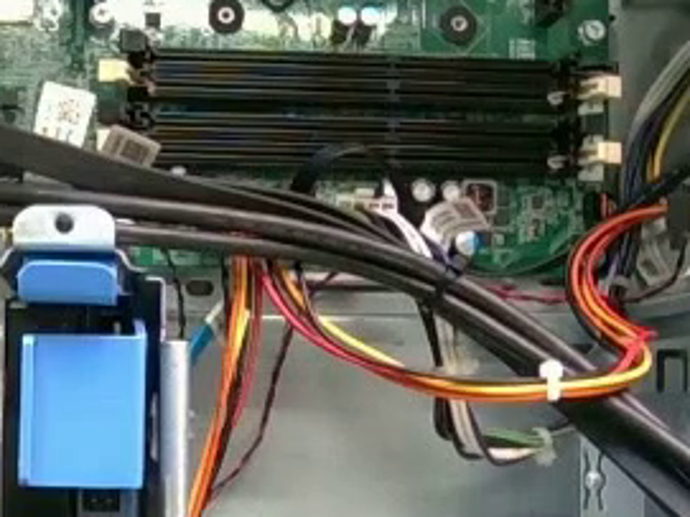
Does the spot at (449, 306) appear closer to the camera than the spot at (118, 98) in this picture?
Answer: Yes.
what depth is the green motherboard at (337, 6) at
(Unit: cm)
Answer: 33.9
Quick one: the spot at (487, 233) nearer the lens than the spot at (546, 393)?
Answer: No.
